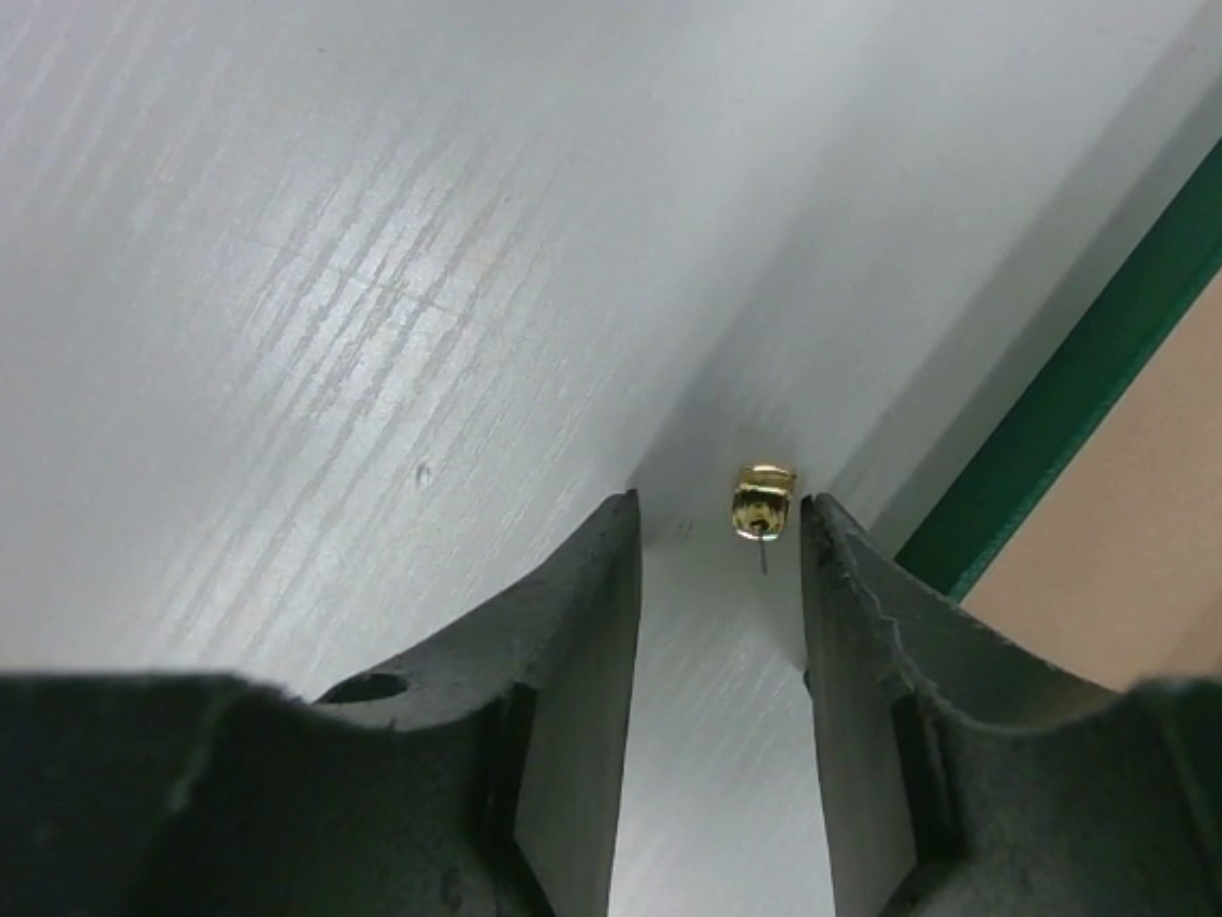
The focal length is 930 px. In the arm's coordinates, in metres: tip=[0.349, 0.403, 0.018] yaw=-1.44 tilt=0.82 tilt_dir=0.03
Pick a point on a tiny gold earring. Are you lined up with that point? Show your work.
Tiny gold earring: pixel (768, 479)
Where the gripper would land, going straight down: (715, 506)
Gap right in the image ≈ 0.009 m
Gap up in the image ≈ 0.004 m
Image right, in the arm's axes = (cos(yaw), sin(yaw)) = (cos(-1.44), sin(-1.44)) = (0.130, -0.991)
Image up, in the arm's axes = (-sin(yaw), cos(yaw)) = (0.991, 0.130)
Move = gap right * image right + gap up * image up = 0.009 * (0.130, -0.991) + 0.004 * (0.991, 0.130) = (0.005, -0.008) m
Goal = tip + move = (0.349, 0.403) + (0.005, -0.008) = (0.354, 0.395) m
Distance to move = sqrt(0.005^2 + (-0.008)^2) = 0.009 m
Lined up (within 0.02 m)? 0.009 < 0.02, so yes
